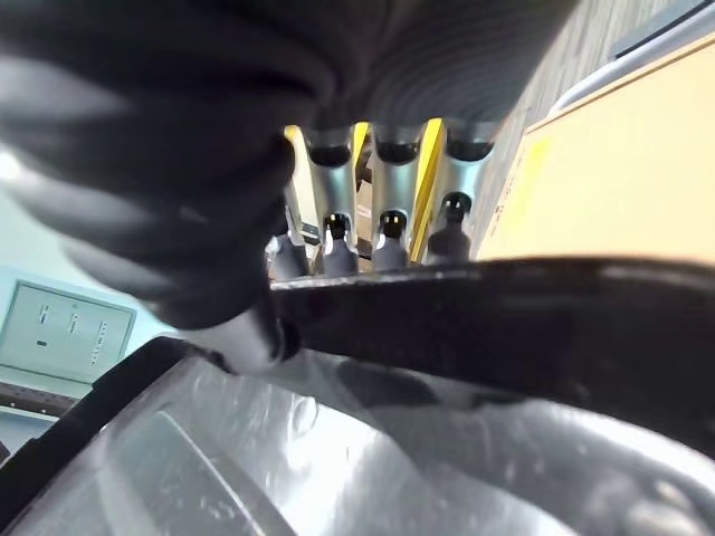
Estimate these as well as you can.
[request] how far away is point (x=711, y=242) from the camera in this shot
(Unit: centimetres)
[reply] Point (x=711, y=242) sits about 20.2 centimetres away.
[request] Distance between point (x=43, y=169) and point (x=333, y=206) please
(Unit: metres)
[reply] Around 0.100 metres.
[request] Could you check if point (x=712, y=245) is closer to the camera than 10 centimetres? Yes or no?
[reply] no
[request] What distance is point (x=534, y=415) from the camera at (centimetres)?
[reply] Estimated at 8.2 centimetres.
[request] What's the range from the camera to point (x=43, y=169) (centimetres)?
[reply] I'd estimate 5.4 centimetres.
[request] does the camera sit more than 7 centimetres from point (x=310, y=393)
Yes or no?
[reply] yes
